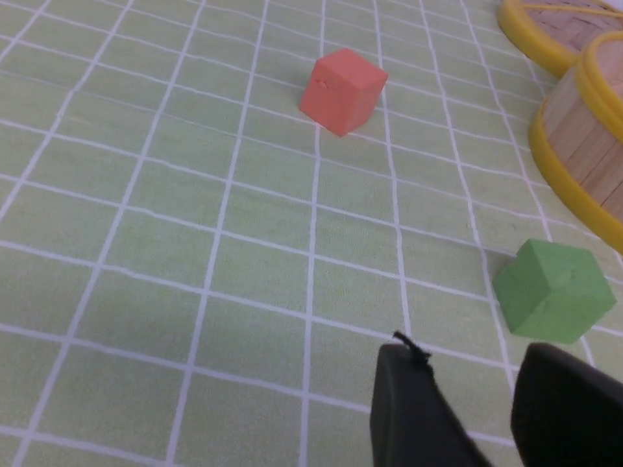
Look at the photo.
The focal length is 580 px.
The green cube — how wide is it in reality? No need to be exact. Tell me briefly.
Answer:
The width of the green cube is 0.05 m.
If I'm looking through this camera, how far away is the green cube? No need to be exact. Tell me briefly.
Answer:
The green cube appears at a camera distance of 0.26 m.
